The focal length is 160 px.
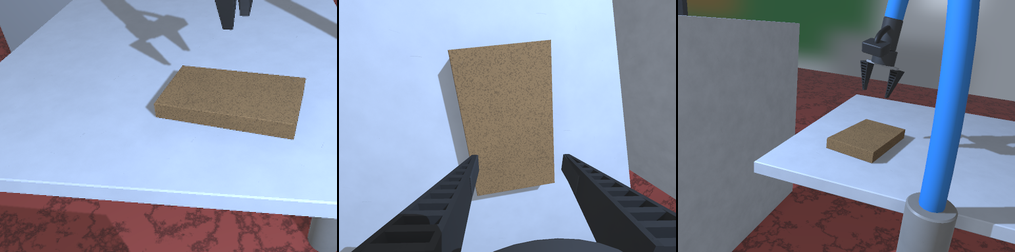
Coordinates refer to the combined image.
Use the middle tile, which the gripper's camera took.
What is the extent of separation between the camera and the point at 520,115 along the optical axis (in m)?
0.227

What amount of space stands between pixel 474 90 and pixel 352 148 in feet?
0.694

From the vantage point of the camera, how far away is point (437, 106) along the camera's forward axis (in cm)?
23.8

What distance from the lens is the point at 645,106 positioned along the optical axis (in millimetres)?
588

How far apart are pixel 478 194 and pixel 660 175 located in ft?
2.482

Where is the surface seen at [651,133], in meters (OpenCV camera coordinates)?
(0.549, 0.029, 0.603)

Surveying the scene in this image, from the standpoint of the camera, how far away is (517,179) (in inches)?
10.13

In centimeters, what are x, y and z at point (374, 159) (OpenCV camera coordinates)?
(-21.1, 5.3, 25.0)

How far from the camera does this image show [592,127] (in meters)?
0.278

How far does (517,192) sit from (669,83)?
570 millimetres

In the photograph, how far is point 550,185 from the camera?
0.304 meters

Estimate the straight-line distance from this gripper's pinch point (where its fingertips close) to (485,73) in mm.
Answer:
134

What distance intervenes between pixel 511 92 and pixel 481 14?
0.111 metres

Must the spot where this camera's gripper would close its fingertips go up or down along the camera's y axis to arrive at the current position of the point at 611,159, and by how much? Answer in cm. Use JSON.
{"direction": "down", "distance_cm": 3.6}

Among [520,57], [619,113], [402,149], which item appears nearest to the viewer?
[520,57]

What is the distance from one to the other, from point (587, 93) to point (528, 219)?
269mm

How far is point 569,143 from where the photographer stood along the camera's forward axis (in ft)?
0.926

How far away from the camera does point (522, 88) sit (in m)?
0.217

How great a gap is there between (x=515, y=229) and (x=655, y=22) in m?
0.679

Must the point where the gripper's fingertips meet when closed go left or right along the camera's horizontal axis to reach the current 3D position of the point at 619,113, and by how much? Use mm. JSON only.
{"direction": "right", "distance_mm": 186}

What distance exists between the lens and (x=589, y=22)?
0.230 m

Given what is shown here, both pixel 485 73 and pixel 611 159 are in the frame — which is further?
pixel 611 159

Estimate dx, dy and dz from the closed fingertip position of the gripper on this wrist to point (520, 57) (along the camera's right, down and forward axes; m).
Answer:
(0.007, -0.117, 0.085)

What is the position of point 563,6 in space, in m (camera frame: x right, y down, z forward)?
(0.077, -0.167, 0.220)

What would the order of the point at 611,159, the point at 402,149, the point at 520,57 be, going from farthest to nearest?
the point at 611,159, the point at 402,149, the point at 520,57

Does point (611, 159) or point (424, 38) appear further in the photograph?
point (611, 159)
